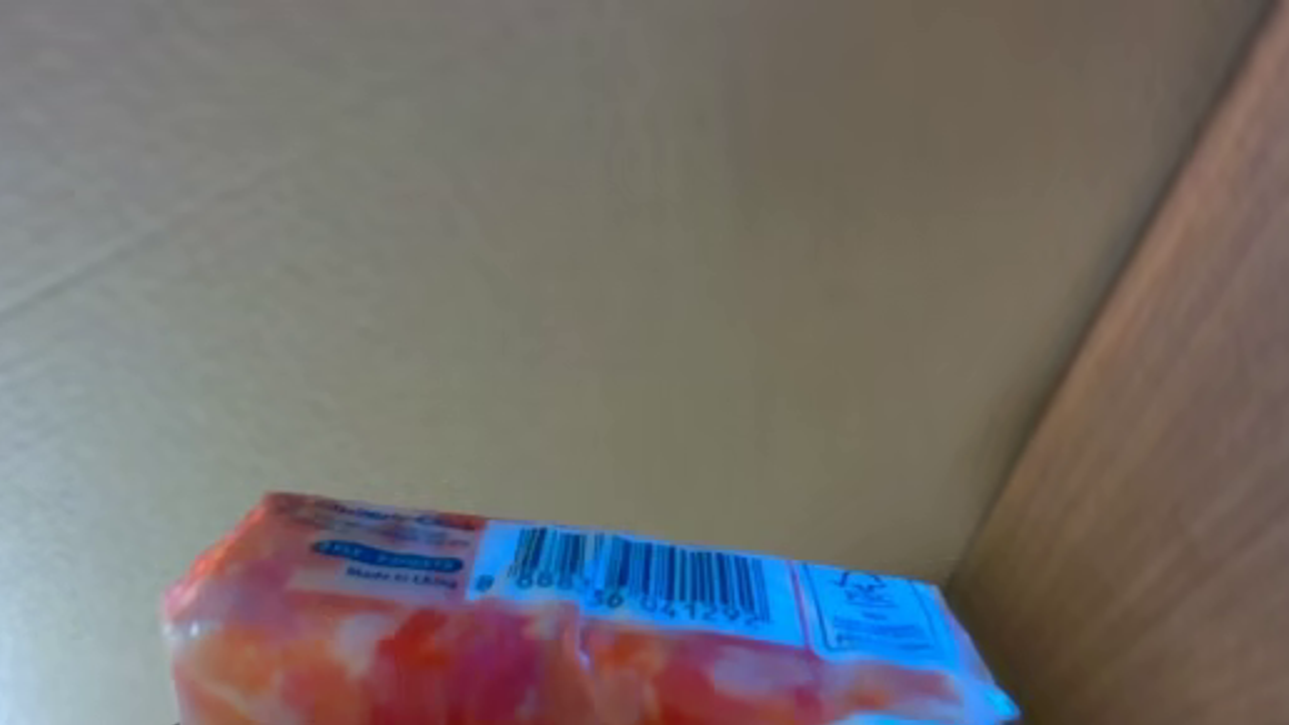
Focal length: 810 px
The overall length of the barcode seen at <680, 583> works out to 0.6 in.
